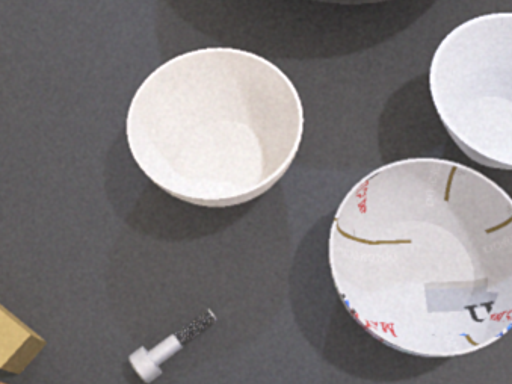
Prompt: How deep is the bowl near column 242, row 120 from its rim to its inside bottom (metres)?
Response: 0.04 m

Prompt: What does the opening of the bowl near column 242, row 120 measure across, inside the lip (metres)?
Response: 0.08 m

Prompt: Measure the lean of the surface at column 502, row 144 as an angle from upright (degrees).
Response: 90 degrees

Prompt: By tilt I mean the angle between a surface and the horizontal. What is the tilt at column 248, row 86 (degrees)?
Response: 66 degrees

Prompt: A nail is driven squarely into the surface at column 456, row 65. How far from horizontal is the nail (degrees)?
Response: 27 degrees

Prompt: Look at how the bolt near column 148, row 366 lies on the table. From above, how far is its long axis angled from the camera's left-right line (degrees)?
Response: 37 degrees

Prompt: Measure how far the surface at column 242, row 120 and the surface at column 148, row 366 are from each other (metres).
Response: 0.14 m

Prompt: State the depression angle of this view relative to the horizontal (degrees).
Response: 65 degrees

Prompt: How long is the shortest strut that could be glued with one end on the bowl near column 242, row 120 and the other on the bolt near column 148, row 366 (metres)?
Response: 0.05 m

